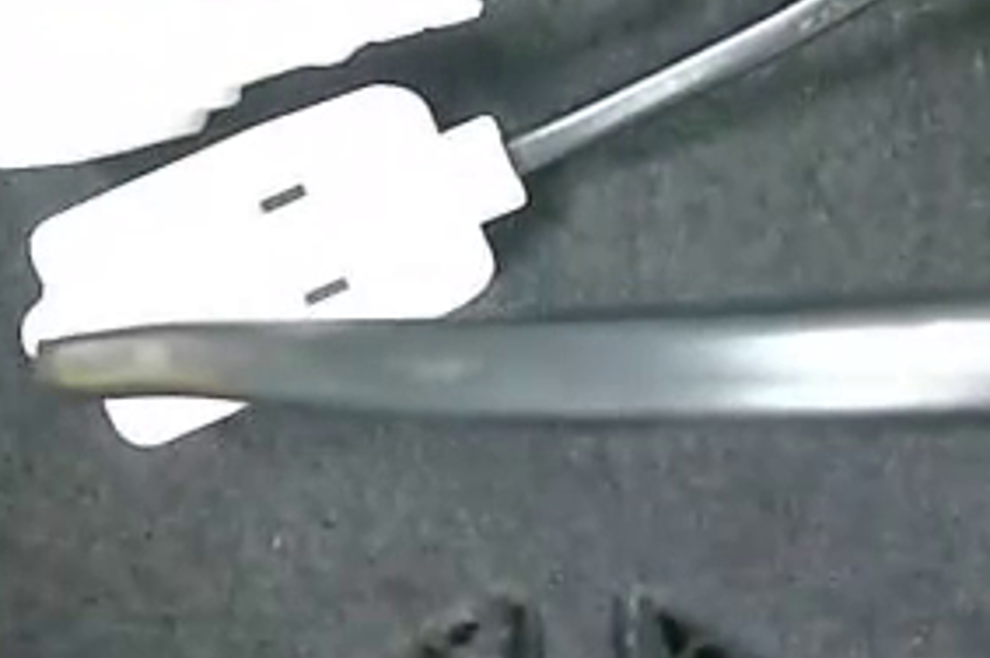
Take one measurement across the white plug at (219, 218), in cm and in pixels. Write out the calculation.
Real size ~ 5.9 cm
Edges: (35, 233), (523, 194)
Size in the image = sqrt((523 - 35)**2 + (233 - 194)**2) = 490 px
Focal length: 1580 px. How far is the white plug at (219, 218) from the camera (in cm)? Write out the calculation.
Distance from the camera = focal length * real size / size in the image = 1580 * 5.9 / 490 = 19.0 cm
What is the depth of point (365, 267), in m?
0.191
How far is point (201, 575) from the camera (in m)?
0.217
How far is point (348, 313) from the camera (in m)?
0.193
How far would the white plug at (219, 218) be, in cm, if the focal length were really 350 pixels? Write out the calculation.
Distance from the camera = focal length * real size / size in the image = 350 * 5.9 / 490 = 4.2 cm
